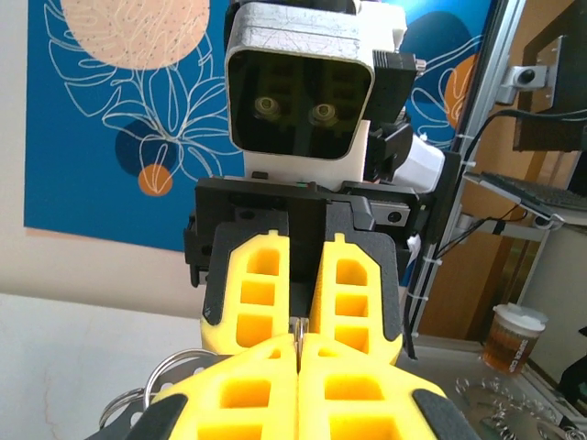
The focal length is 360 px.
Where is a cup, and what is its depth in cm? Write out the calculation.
Pixel: (518, 325)
Endpoints: (503, 372), (522, 307)
Size in pixels = √((522 - 503)² + (372 - 307)²) = 68 px
Real size ≈ 14.4 cm
Distance from the camera = focal length × real size / size in pixels = 360 × 14.4 / 68 = 76.2 cm
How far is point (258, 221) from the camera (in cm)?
13.7
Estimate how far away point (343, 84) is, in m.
0.11
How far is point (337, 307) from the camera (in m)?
0.12
